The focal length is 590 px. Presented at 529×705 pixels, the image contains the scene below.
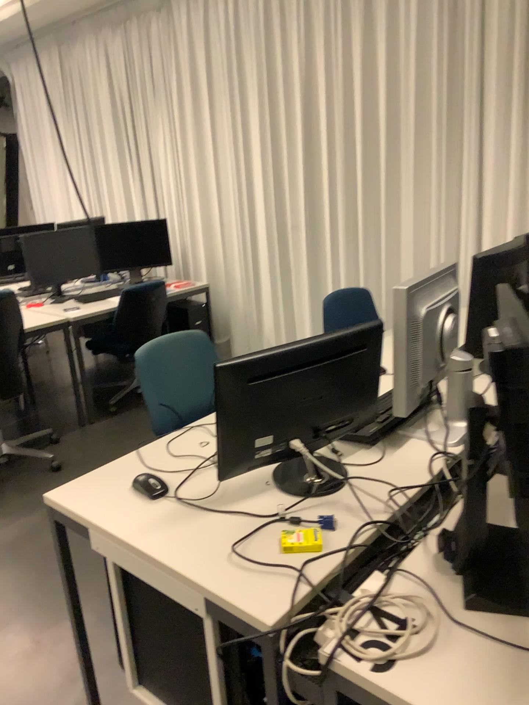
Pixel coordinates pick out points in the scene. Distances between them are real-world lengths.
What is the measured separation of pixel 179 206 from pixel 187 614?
3.90 m

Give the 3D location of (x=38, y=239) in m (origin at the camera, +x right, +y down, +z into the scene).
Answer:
(-1.57, -0.74, 4.09)

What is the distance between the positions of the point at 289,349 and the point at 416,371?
1.49 ft

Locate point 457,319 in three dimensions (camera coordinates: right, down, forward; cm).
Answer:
(57, -7, 172)

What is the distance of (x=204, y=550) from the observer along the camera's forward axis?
1.26 meters

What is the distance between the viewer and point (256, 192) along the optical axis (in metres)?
4.22

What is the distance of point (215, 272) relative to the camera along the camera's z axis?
4.72 m

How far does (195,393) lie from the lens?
7.48ft

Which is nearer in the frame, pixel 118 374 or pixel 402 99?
pixel 402 99

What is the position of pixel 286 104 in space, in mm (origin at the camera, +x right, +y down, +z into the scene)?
(153, -1582, 3855)

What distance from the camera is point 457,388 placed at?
1.73 meters

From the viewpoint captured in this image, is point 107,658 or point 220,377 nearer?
point 220,377

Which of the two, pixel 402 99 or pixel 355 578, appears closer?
pixel 355 578

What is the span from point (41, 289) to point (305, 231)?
6.34 ft

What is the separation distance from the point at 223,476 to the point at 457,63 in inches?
106

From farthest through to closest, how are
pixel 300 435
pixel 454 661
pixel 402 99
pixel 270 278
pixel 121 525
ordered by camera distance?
1. pixel 270 278
2. pixel 402 99
3. pixel 300 435
4. pixel 121 525
5. pixel 454 661

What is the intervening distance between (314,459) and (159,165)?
153 inches

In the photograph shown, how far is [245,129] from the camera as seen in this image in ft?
13.6

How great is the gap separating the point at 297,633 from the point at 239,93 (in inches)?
149

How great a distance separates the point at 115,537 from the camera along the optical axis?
4.37 feet

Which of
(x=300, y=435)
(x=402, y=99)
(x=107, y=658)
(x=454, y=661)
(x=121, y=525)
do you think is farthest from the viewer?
(x=402, y=99)

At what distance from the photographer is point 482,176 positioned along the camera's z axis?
122 inches

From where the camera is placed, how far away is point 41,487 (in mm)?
3119
